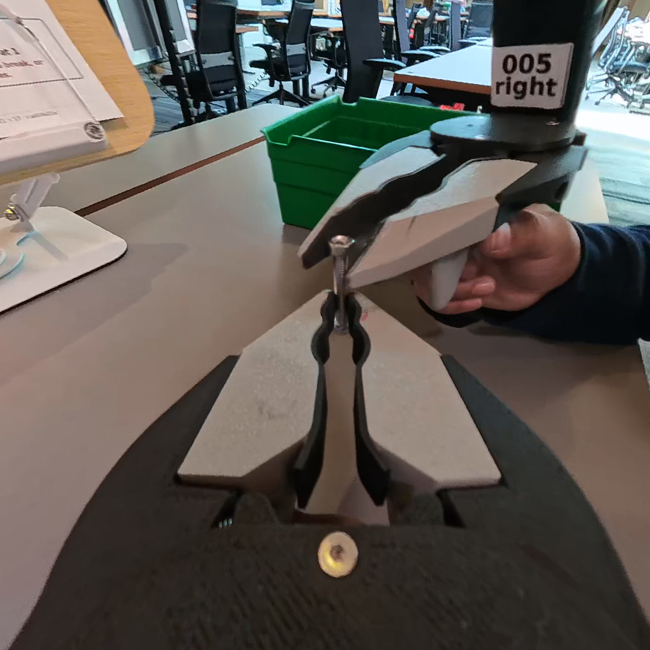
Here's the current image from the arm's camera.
Between the grey table located at [75, 356] and the point at [412, 194], which is further from where the shot was taken?
(A) the grey table located at [75, 356]
(B) the point at [412, 194]
(A)

Between the point at [355, 80] and the point at [617, 194], which is further from where the shot was taken?
(A) the point at [617, 194]
(B) the point at [355, 80]
(A)

Between the point at [521, 116] and the point at [572, 333], which is further from where the shot was taken?
(A) the point at [572, 333]
(B) the point at [521, 116]
(A)

Between the point at [140, 411] and the point at [95, 187], which is further from where the shot was taken?
(A) the point at [95, 187]
(B) the point at [140, 411]
(A)

how far apart the point at [521, 116] and the grey table located at [75, 356]
(A) 21.2 in
(B) 34.3 in
(C) 13.1 in
(C)

